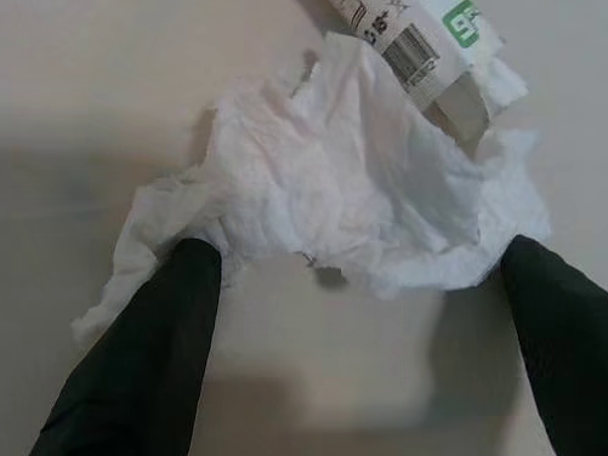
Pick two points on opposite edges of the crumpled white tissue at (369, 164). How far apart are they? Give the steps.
Physical size ≈ 7.8 cm
Opposite edges: (133, 198), (534, 141)
Size in pixels = √((534 − 133)² + (198 − 141)²) = 405 px
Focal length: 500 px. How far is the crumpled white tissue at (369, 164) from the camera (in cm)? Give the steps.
Distance = focal length × physical size / size in pixels = 500 × 7.8 / 405 = 9.6 cm
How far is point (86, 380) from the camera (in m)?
0.062
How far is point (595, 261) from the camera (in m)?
0.101
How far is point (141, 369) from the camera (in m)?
0.063
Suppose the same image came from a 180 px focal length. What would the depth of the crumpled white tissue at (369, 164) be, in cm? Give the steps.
Distance = focal length × physical size / size in pixels = 180 × 7.8 / 405 = 3.5 cm
